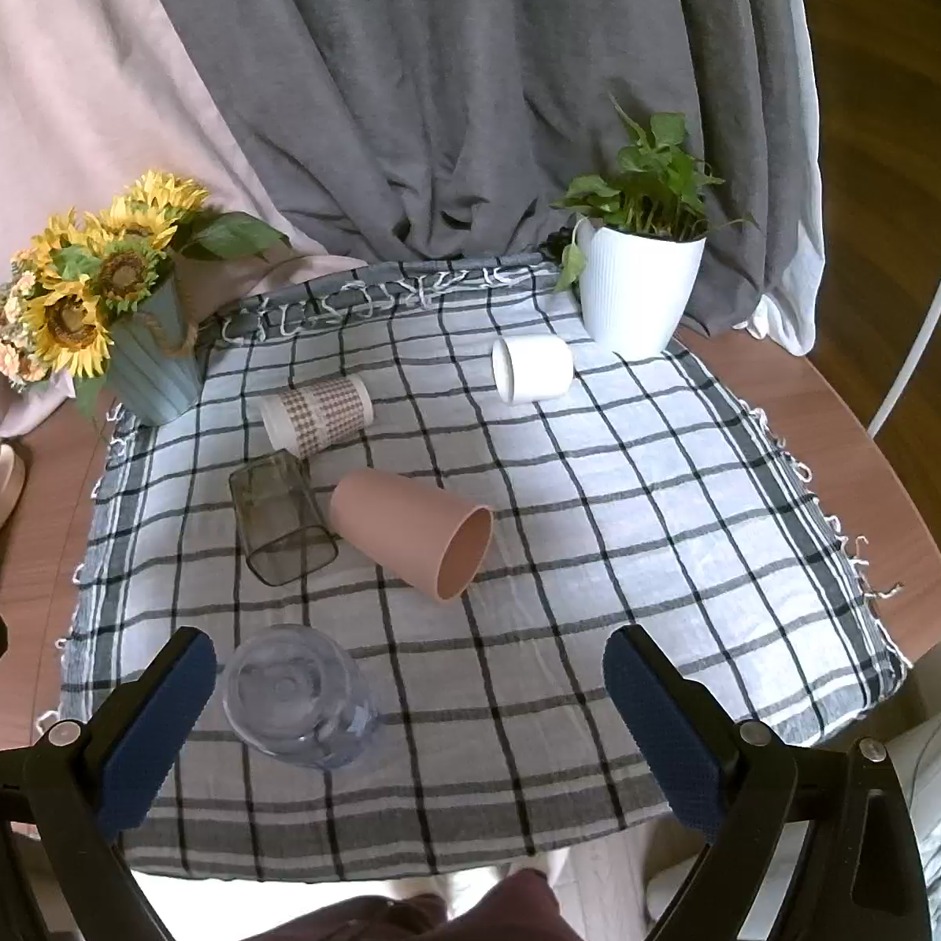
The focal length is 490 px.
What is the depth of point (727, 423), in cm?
40.8
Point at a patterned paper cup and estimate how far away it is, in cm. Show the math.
Location: (320, 416)
Edge pixels: (265, 432), (371, 404)
Apparent size = sqrt((371 - 265)^2 + (432 - 404)^2) = 110 px
Physical size ≈ 9.9 cm
Distance = focal length * physical size / apparent size = 490 * 9.9 / 110 = 44.1 cm
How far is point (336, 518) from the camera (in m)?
0.35
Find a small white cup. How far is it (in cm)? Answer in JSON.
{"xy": [532, 369], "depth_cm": 41.4}
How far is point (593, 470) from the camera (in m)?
0.40
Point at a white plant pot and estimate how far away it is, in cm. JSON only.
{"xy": [639, 290], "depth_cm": 41.1}
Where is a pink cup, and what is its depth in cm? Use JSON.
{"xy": [414, 539], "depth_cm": 31.1}
